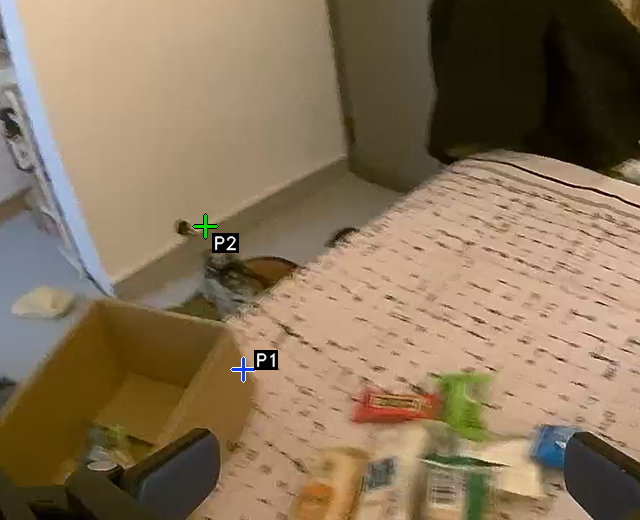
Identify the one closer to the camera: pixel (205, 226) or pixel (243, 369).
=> The nearer one is pixel (243, 369).
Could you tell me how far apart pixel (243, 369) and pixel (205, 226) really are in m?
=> Around 1.171 metres, point to point.
